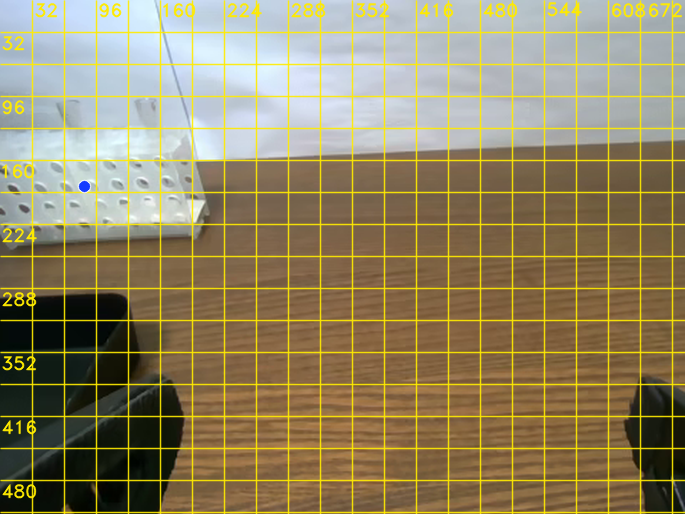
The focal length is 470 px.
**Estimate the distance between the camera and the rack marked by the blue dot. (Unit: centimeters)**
Its depth is about 41 centimetres.

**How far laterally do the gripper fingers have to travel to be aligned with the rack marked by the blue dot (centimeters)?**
29 centimetres to the left, approximately.

